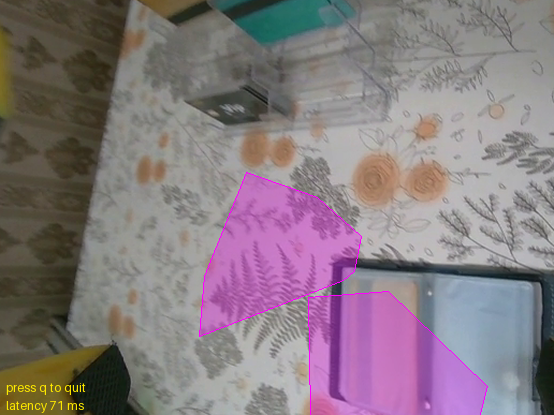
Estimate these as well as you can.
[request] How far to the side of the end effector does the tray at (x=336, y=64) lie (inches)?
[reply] 0.3 in to the right
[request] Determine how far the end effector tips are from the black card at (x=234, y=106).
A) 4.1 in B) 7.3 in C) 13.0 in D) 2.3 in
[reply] C
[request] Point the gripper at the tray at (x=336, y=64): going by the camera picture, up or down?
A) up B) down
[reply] A
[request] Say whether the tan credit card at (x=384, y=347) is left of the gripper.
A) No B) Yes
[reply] A
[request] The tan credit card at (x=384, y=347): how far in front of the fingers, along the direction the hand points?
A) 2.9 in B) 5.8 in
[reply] B
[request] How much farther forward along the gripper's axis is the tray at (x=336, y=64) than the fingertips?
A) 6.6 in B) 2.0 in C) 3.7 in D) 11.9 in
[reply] D
